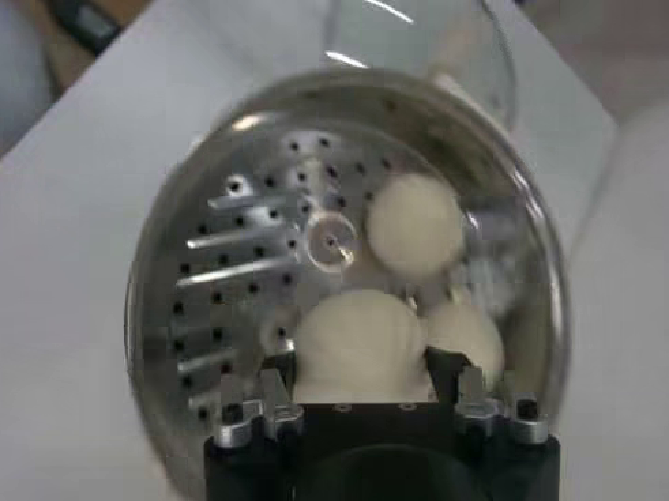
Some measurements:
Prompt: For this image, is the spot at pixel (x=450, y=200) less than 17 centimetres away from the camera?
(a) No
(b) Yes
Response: (a)

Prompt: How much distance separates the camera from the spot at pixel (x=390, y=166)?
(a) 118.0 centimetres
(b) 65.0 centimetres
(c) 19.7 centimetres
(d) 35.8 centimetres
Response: (d)

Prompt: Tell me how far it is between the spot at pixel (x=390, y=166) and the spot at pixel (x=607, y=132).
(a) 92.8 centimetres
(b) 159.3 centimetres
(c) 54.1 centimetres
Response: (c)

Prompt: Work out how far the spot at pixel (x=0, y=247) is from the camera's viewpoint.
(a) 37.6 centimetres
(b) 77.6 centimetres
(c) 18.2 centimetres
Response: (a)

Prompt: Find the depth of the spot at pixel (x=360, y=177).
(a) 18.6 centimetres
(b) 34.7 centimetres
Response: (b)

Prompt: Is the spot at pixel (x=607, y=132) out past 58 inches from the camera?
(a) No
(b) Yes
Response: (a)

